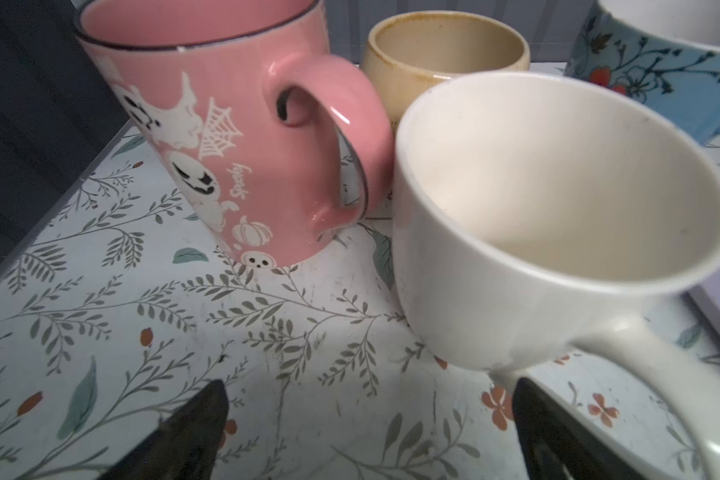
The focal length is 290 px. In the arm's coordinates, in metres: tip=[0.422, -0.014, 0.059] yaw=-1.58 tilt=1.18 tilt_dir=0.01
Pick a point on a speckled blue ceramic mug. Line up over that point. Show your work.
Speckled blue ceramic mug: at (680, 45)
Where the gripper would land: (371, 424)
Offset right in the picture: about 0.126 m
Offset up in the picture: about 0.102 m
Picture right, in the arm's axes = (cos(yaw), sin(yaw)) = (cos(-1.58), sin(-1.58)) = (-0.009, -1.000)
Picture up, in the arm's axes = (-sin(yaw), cos(yaw)) = (1.000, -0.009)
Move = offset right * picture right + offset up * picture up = 0.126 * (-0.009, -1.000) + 0.102 * (1.000, -0.009) = (0.101, -0.127) m
Goal = tip + move = (0.422, -0.014) + (0.101, -0.127) = (0.523, -0.141) m
Length of the move = sqrt(0.101^2 + (-0.127)^2) = 0.162 m
Lined up to begin with (within 0.02 m)? 0.162 >= 0.02, so no
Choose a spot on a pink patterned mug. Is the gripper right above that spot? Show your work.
Pink patterned mug: at (208, 50)
Where the gripper would land: (371, 424)
Offset right in the picture: about -0.043 m
Offset up in the picture: about 0.068 m
Picture right, in the arm's axes = (cos(yaw), sin(yaw)) = (cos(-1.58), sin(-1.58)) = (-0.009, -1.000)
Picture up, in the arm's axes = (-sin(yaw), cos(yaw)) = (1.000, -0.009)
Move = offset right * picture right + offset up * picture up = -0.043 * (-0.009, -1.000) + 0.068 * (1.000, -0.009) = (0.068, 0.042) m
Goal = tip + move = (0.422, -0.014) + (0.068, 0.042) = (0.490, 0.028) m
Length of the move = sqrt(0.068^2 + 0.042^2) = 0.080 m
Lined up (within 0.02 m)? 0.080 >= 0.02, so no
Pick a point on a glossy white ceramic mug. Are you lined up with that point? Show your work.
Glossy white ceramic mug: at (535, 138)
Where the gripper would land: (371, 424)
Offset right in the picture: about 0.061 m
Offset up in the picture: about 0.067 m
Picture right, in the arm's axes = (cos(yaw), sin(yaw)) = (cos(-1.58), sin(-1.58)) = (-0.009, -1.000)
Picture up, in the arm's axes = (-sin(yaw), cos(yaw)) = (1.000, -0.009)
Move = offset right * picture right + offset up * picture up = 0.061 * (-0.009, -1.000) + 0.067 * (1.000, -0.009) = (0.066, -0.062) m
Goal = tip + move = (0.422, -0.014) + (0.066, -0.062) = (0.488, -0.076) m
Length of the move = sqrt(0.066^2 + (-0.062)^2) = 0.091 m
Lined up (within 0.02 m)? 0.091 >= 0.02, so no
